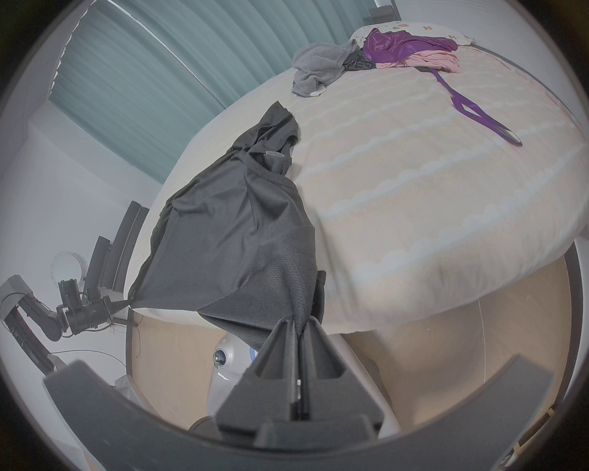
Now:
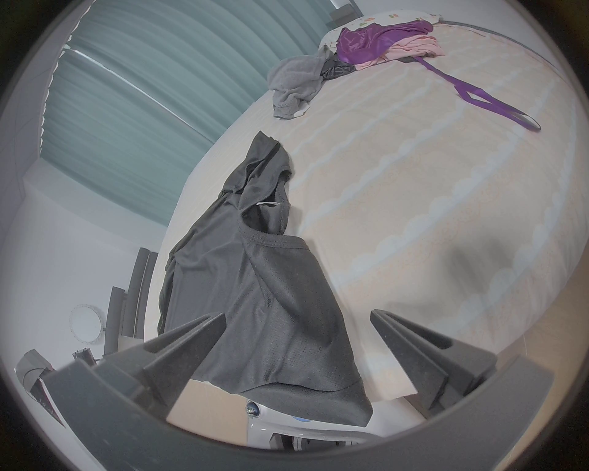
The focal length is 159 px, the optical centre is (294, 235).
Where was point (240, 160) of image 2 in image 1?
[253, 123]
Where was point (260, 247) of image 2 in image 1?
[263, 181]
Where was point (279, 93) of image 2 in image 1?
[301, 72]
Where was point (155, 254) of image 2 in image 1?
[146, 209]
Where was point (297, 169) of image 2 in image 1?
[303, 137]
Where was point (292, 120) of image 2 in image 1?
[307, 98]
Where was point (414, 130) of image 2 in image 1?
[404, 123]
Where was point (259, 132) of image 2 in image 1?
[276, 102]
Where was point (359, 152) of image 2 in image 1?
[356, 131]
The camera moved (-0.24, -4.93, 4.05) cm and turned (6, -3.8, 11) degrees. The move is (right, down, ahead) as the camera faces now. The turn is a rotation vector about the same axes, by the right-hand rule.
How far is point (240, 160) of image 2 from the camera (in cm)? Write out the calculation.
In image 1: (253, 123)
Lens distortion: too large to triangulate
Depth ≈ 43.3 cm
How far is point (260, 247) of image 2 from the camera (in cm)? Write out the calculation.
In image 1: (263, 181)
Lens distortion: small
Without the rotation = (263, 181) rotated by (-6, 3.8, -11) degrees = (267, 205)
Parallax in y = 205 − 247 = -42 px
Pixels from centre = 205 − 235 = -30 px
Depth = (focal length × move down − pixels from centre × move ahead) / parallax = (159 × (-4.93) − (-30) × 4.05) / (-42) = (-783.87 − (-121.5)) / (-42) = -662.37 / (-42) = 15.8 cm
